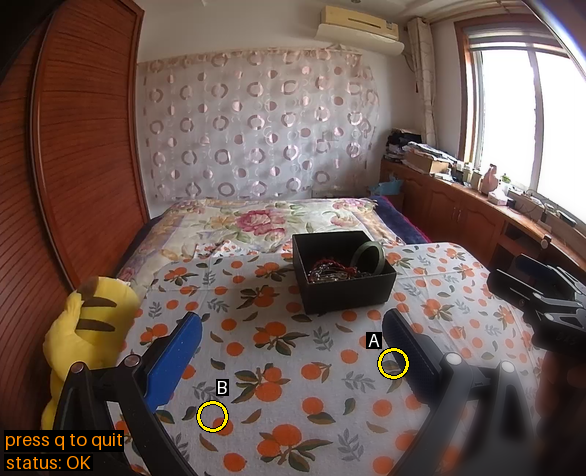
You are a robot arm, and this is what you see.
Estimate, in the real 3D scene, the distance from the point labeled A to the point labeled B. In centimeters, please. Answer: about 20.9 centimetres
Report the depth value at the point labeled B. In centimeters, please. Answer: about 17.0 centimetres
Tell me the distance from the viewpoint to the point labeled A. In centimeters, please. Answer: about 22.3 centimetres
